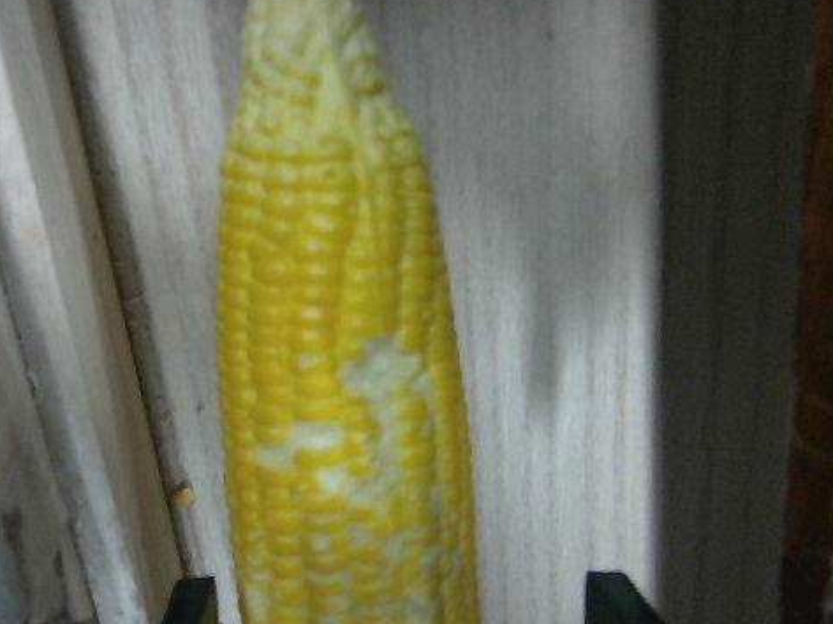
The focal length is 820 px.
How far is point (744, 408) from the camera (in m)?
0.211
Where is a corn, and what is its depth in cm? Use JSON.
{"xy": [347, 441], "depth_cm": 11.3}
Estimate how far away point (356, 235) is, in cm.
10.8
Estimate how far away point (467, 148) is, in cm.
18.4
